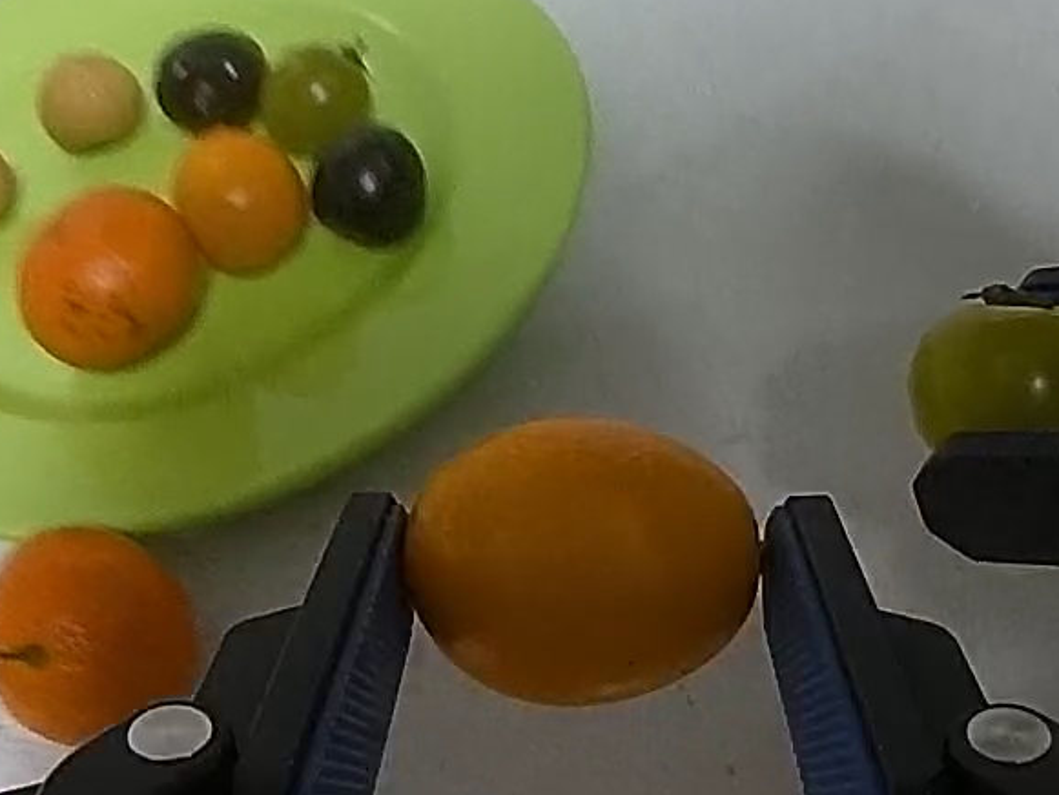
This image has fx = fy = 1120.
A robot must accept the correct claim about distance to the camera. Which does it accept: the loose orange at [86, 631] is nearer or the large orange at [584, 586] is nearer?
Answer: The large orange is nearer
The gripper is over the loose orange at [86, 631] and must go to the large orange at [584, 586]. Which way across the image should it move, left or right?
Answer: Right
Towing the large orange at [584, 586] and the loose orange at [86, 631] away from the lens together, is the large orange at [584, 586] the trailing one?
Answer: Yes
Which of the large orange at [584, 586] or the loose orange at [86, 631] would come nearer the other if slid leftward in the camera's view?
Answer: The large orange
